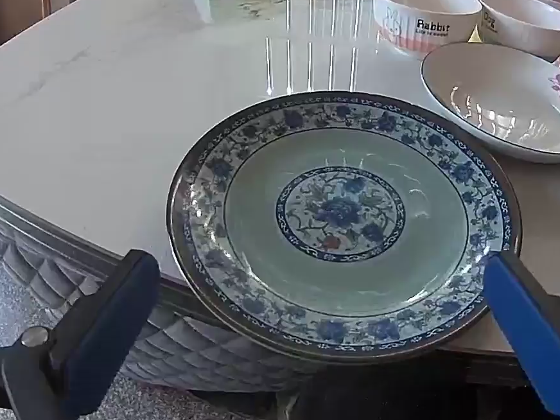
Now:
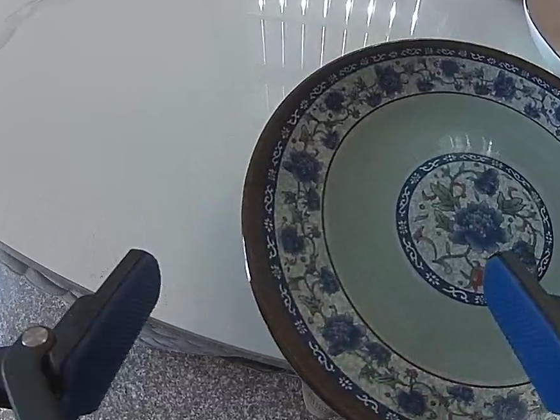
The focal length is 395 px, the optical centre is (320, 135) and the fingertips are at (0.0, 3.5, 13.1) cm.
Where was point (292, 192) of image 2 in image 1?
[208, 179]
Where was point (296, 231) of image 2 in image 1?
[205, 201]
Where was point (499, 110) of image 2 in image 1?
[379, 139]
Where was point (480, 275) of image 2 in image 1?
[332, 242]
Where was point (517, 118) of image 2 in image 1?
[394, 144]
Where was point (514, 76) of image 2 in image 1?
[396, 115]
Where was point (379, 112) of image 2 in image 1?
[282, 139]
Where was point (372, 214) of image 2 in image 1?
[261, 199]
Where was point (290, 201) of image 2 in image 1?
[205, 184]
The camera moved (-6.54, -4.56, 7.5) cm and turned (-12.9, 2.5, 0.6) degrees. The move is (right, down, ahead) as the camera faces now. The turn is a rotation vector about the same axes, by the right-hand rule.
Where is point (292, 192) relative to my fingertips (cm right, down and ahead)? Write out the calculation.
In image 1: (208, 179)
Lens distortion: small
Corrected for the turn = (208, 179) rotated by (12.9, -2.5, -0.6) degrees = (189, 91)
Disparity in x = 189 - 292 = -103 px
Pixels from centre = 189 - 320 = -131 px
Depth = (focal length * move right - pixels from centre * move ahead) / disparity = (395 * (-6.54) - (-131) * 7.5) / (-103) = (-2583.3 - (-982.5)) / (-103) = -1600.8 / (-103) = 15.5 cm
Right of the camera = (x - centre x) * depth / focal length = (292 - 320) * 15.5 / 395 = -1.1 cm
Down from the camera = (y - centre y) * depth / focal length = (192 - 135) * 15.5 / 395 = 2.2 cm
Offset = (right, down, depth) - fingertips = (-1.1, 2.2, 15.5) - (0.0, 3.5, 13.1) = (-1.1, -1.3, 2.4) cm
Would the fingertips close on that exact spot? no
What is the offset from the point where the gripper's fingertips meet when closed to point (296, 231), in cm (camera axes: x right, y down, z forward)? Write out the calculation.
In image 1: (205, 201)
Lens distortion: small
Corrected for the turn = (205, 201) rotated by (12.9, -2.5, -0.6) degrees = (188, 113)
Disparity in y = 113 - 231 = -118 px
Pixels from centre = 113 - 135 = -22 px
Depth = (focal length * move down - pixels from centre * move ahead) / disparity = (395 * (-4.56) - (-22) * 7.5) / (-118) = (-1801.2 - (-165)) / (-118) = -1636.2 / (-118) = 13.9 cm
Right of the camera = (x - centre x) * depth / focal length = (296 - 320) * 13.9 / 395 = -0.8 cm
Down from the camera = (y - centre y) * depth / focal length = (231 - 135) * 13.9 / 395 = 3.4 cm
Offset = (right, down, depth) - fingertips = (-0.8, 3.4, 13.9) - (0.0, 3.5, 13.1) = (-0.8, -0.1, 0.8) cm
Would the fingertips close on that exact spot? maybe
